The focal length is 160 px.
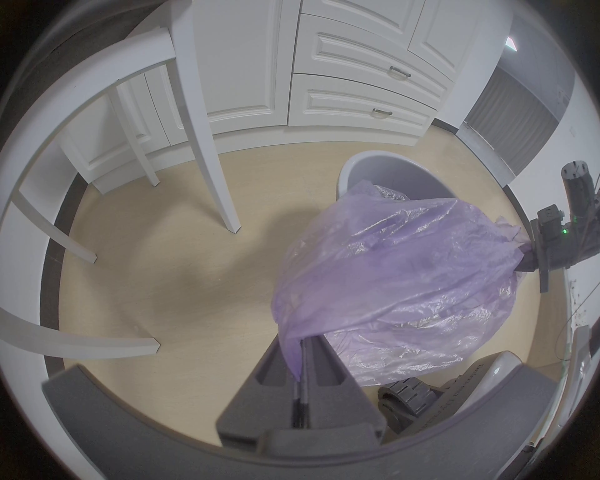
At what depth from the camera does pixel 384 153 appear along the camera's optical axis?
0.205 m

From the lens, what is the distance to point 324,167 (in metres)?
0.534

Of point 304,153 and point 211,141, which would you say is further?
point 304,153

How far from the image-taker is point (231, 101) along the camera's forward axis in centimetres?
36.1

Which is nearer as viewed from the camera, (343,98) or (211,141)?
(211,141)

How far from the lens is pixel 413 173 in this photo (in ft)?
0.717

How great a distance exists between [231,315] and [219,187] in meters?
0.247

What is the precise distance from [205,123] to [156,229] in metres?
0.362

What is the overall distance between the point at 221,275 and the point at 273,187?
0.283m

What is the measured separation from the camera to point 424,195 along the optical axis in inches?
8.98

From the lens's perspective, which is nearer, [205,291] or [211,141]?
[211,141]

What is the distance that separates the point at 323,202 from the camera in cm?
45.9

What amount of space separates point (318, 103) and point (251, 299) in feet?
2.036

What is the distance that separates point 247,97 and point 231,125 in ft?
0.336

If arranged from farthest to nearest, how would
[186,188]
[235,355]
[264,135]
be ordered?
[264,135] > [186,188] > [235,355]

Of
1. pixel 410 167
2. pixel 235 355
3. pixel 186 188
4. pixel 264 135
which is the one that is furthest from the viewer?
pixel 264 135

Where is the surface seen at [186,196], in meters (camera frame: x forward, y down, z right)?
(0.417, -0.134, -0.342)

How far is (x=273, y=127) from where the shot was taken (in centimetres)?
49.2

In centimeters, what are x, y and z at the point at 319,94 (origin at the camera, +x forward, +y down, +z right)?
(41.6, -47.8, 6.5)

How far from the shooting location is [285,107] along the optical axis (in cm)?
43.1

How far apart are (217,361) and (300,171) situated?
0.558 m

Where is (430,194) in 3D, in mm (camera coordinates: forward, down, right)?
(220, -77, 219)

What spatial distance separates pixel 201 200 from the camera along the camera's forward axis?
1.361 ft
